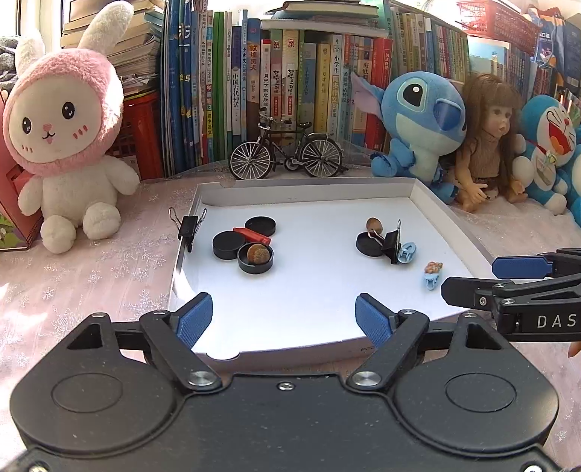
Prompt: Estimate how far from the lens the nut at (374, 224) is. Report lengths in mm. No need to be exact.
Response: 302 mm

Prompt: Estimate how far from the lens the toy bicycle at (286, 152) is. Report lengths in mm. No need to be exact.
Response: 437 mm

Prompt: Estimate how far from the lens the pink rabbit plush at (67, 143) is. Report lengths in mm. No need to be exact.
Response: 217 mm

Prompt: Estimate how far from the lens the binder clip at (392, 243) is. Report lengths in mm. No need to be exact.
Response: 273 mm

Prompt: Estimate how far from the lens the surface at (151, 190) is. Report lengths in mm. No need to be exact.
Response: 368 mm

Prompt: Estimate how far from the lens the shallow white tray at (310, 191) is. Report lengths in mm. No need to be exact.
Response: 354 mm

